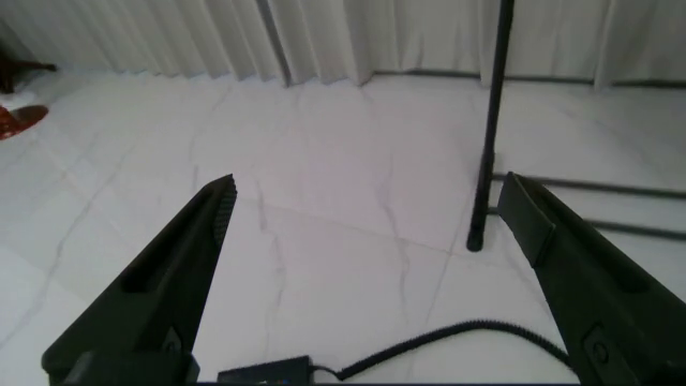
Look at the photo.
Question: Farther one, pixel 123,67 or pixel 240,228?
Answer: pixel 123,67

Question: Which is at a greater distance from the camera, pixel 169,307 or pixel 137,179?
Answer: pixel 137,179

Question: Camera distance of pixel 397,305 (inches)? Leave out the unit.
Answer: 33

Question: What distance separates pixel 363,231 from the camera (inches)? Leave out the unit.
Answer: 40

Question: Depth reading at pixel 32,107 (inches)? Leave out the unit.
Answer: 87

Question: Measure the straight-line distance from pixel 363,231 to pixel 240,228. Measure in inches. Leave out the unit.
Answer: 16

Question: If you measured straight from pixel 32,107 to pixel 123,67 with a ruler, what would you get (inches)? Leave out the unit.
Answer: 24

